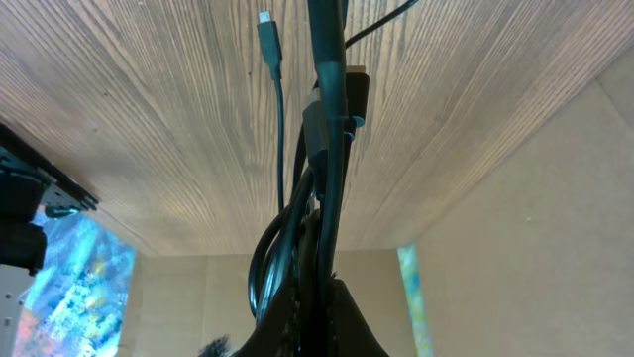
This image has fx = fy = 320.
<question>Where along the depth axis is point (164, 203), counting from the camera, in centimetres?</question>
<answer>64.1 cm</answer>
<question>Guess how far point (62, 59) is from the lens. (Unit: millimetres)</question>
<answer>327 mm</answer>
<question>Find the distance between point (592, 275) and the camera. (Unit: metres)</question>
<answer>0.414 m</answer>
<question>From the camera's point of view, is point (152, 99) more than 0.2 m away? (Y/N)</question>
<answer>Y</answer>
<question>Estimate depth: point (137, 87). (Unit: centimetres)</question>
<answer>36.5 cm</answer>
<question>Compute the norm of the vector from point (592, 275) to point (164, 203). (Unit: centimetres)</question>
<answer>70.5 cm</answer>
